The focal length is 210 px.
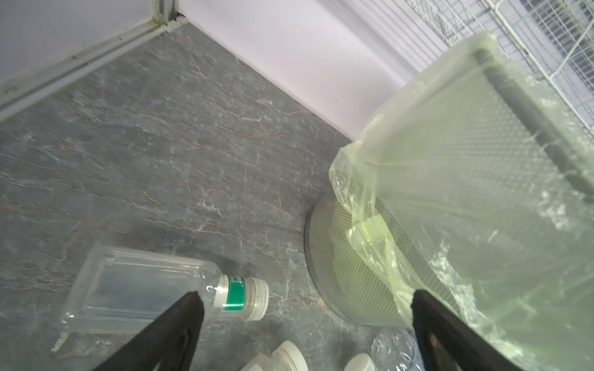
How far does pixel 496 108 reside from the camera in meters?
0.12

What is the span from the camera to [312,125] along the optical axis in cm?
48.8

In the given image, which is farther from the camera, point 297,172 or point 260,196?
point 297,172

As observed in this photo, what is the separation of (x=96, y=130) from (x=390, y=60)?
19.75 inches

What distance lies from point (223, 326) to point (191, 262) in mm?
89

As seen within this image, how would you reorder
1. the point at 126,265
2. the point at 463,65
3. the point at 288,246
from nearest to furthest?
the point at 463,65, the point at 126,265, the point at 288,246

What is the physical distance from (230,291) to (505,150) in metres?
0.24

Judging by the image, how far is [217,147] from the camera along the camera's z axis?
0.34m

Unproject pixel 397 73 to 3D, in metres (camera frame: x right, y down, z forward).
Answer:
(0.215, -0.223, 0.445)

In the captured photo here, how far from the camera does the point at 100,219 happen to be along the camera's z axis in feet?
0.76

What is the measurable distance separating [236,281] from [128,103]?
273 millimetres

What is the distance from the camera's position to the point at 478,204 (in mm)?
119

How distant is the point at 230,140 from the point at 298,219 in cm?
16.7

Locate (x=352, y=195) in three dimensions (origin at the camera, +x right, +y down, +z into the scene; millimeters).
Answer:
(55, 9, 208)

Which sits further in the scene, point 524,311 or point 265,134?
point 265,134

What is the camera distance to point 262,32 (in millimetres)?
448

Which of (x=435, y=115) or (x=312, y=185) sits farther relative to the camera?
(x=312, y=185)

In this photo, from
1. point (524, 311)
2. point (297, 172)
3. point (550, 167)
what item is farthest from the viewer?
point (297, 172)

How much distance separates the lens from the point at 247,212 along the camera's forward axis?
0.31 m

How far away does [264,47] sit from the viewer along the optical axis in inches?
18.43

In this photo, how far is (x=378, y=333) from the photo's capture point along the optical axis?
0.33m

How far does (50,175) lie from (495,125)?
0.39m

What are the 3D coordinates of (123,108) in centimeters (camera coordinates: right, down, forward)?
(-23.6, -9.8, 29.5)
